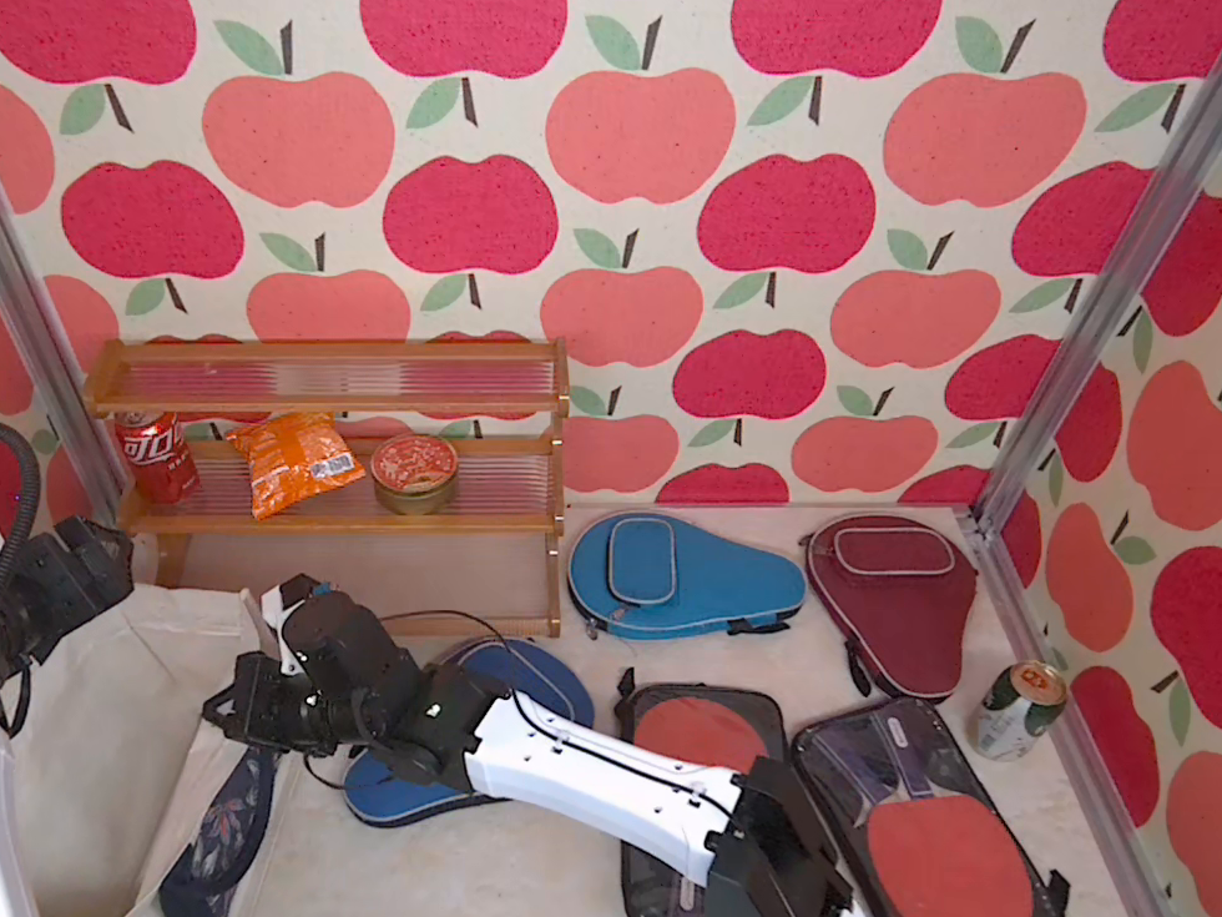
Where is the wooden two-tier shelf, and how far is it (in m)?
(461, 438), 1.196 m
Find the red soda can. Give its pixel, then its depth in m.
(155, 448), 0.957 m
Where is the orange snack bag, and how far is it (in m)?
(293, 458), 1.006 m
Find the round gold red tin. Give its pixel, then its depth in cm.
(412, 475), 100.3 cm
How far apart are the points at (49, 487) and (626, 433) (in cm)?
71.5
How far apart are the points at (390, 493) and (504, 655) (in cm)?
22.0
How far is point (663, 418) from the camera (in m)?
1.170
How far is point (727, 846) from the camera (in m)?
0.542
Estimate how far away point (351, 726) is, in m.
0.689
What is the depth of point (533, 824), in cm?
94.8
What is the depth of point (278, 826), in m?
0.929
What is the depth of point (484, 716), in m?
0.633
